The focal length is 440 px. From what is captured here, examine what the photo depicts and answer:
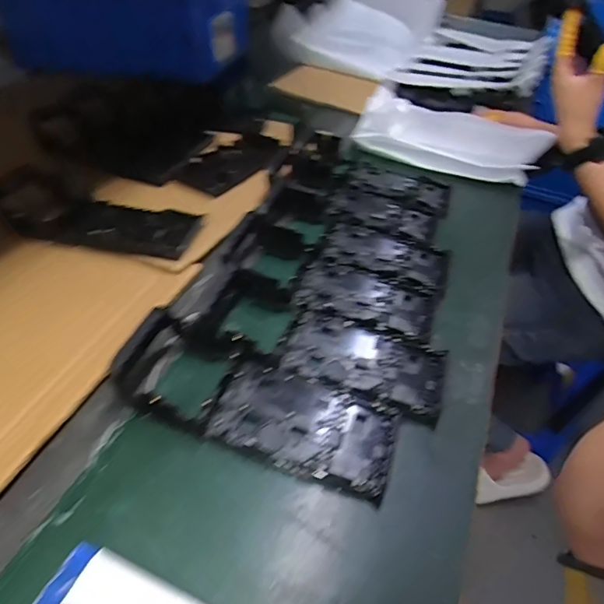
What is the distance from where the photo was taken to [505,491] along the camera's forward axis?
3.354 feet

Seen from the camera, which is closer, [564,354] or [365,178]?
[365,178]

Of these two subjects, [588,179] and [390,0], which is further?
[390,0]

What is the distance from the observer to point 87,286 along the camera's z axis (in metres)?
0.45

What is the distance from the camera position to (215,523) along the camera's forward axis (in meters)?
0.30

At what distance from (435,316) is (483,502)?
2.496 feet

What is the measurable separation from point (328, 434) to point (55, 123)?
1.950 feet

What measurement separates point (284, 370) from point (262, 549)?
0.445 ft

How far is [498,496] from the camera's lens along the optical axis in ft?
3.34

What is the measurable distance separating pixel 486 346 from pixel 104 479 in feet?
1.13

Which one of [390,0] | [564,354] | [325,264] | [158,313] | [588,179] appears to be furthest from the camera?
[390,0]

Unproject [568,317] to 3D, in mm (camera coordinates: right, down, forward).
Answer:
(463, 28, 772)

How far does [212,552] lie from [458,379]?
0.809 ft

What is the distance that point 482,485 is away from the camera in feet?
3.37

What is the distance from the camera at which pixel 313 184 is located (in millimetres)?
595

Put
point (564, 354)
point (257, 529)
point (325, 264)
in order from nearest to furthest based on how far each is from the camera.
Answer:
point (257, 529)
point (325, 264)
point (564, 354)

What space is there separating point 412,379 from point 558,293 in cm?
51.6

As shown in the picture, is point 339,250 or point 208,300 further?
point 339,250

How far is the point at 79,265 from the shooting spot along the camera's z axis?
0.46 m

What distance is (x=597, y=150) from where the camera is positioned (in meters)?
0.63

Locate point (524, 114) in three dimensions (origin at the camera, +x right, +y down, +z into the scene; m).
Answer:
(0.395, -0.332, 0.789)

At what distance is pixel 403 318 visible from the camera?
435 millimetres

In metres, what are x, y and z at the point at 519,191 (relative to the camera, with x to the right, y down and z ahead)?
(0.328, -0.167, 0.671)
